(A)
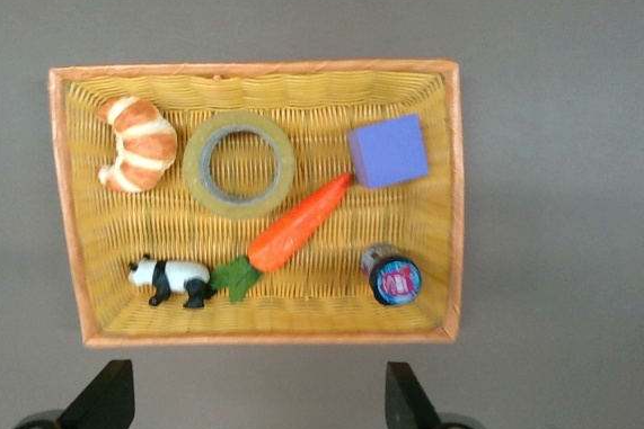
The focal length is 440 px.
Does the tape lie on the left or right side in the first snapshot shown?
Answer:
Left
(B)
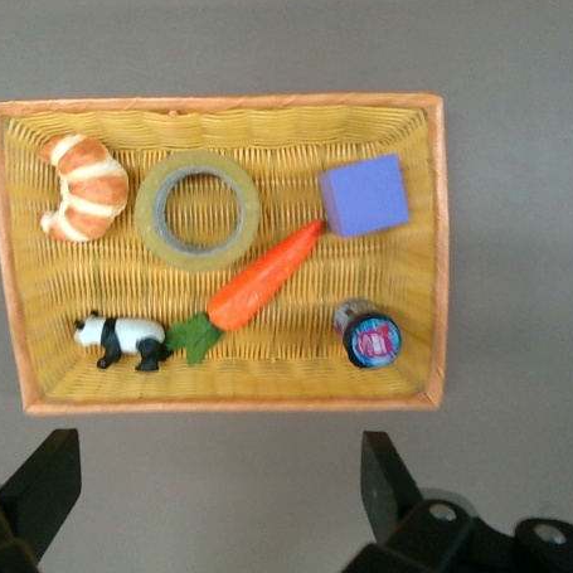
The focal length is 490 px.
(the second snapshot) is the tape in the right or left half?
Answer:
Left
